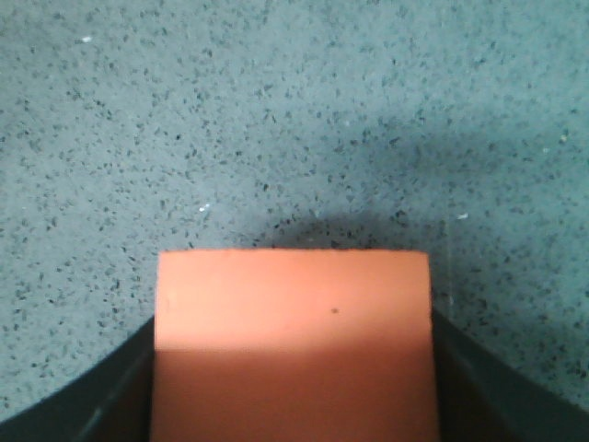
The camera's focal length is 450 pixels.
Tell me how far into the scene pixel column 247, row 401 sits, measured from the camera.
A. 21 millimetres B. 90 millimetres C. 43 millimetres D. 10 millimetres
B
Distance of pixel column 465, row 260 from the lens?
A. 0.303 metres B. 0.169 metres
B
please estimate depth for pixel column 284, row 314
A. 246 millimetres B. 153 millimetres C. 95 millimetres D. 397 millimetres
C
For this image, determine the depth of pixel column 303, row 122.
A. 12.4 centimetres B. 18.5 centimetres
B
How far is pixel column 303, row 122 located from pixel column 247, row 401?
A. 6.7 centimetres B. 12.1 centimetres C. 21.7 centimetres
B
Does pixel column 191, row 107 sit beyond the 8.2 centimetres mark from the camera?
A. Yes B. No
A
